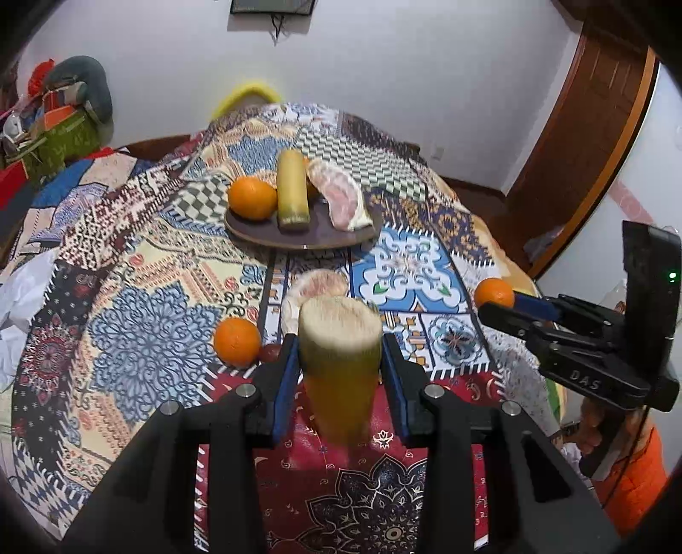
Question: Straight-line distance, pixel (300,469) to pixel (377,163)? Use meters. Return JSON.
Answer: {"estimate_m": 0.518}

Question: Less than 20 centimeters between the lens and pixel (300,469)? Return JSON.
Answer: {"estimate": true}

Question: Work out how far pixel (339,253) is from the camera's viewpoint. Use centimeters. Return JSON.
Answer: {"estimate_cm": 28.9}

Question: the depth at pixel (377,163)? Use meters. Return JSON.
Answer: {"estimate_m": 0.499}

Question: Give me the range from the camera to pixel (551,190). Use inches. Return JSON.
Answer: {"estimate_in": 57.3}

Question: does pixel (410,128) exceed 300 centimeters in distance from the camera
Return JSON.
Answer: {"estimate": false}

